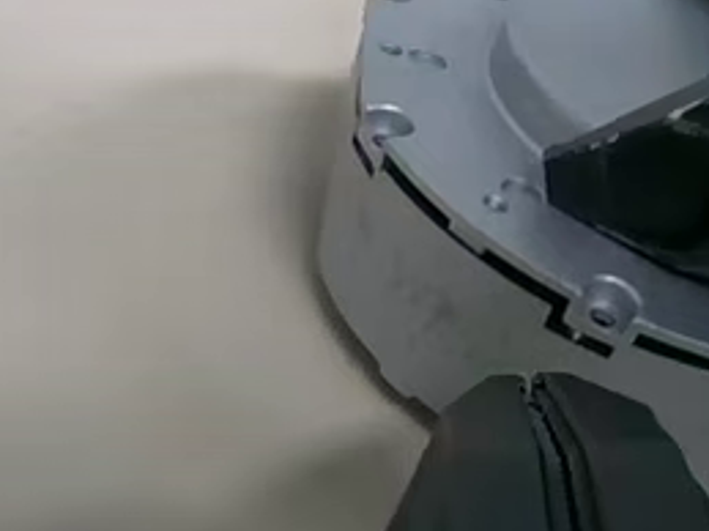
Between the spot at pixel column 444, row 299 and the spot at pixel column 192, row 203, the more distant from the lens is the spot at pixel column 192, row 203.
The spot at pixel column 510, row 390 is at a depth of 9.2 cm.
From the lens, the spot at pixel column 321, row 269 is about 14.5 cm away.
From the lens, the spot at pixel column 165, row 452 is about 12.0 cm away.
